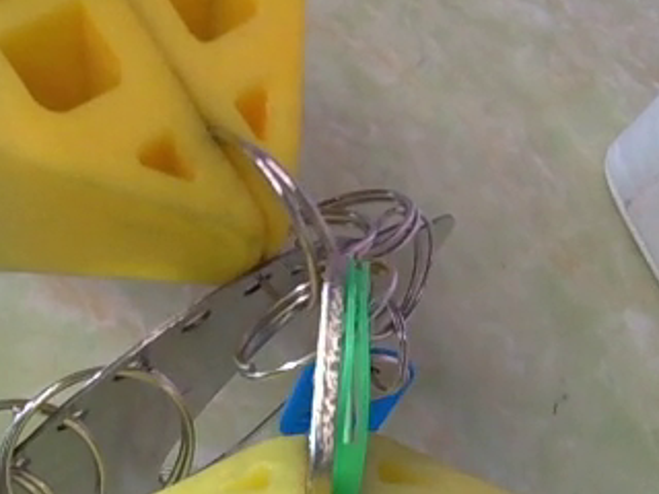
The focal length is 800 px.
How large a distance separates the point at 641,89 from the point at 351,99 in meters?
0.195

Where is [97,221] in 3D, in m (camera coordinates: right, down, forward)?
(-0.025, -0.003, 0.086)

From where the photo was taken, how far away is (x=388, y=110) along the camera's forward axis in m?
0.403

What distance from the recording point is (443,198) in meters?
0.383

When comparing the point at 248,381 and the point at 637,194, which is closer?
the point at 248,381

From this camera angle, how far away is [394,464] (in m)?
0.086

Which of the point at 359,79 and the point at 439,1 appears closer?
the point at 359,79

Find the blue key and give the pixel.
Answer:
[305, 408]

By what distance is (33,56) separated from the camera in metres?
0.082

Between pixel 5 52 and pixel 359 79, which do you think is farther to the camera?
pixel 359 79

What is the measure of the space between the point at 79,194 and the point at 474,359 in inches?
11.02

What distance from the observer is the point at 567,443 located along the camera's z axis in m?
0.336

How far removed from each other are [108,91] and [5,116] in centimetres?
1.3

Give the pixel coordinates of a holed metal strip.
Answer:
(161,381)

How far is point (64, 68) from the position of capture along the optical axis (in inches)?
3.41

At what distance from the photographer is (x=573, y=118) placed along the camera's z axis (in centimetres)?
44.3

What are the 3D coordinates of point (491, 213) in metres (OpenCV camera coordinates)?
(0.077, -0.017, 0.388)

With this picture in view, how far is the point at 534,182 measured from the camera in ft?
1.340

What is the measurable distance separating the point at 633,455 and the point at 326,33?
24.7cm

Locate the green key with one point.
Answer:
[351,350]
